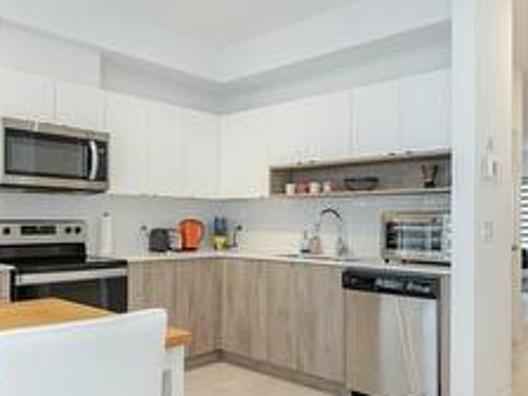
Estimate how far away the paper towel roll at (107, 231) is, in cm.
400.8
